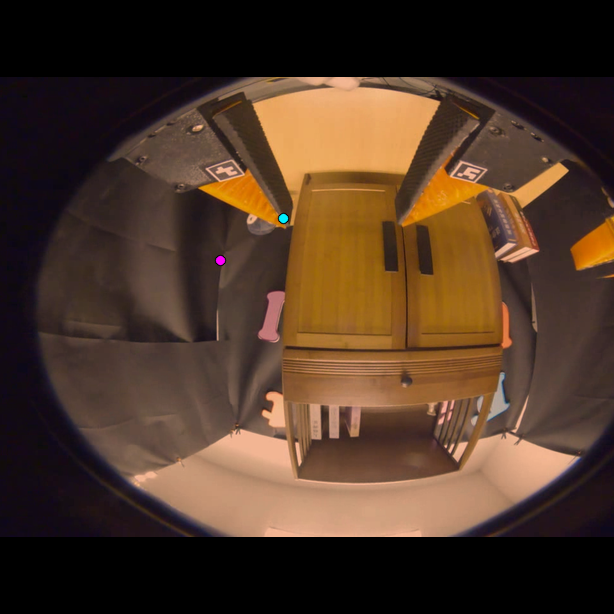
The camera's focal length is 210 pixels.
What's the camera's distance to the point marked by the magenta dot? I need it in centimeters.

Close to 115.6cm.

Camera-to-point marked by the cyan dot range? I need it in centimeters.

About 14.1cm from the camera.

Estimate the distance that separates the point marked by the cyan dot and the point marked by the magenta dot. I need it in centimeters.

Somewhere around 116.7cm.

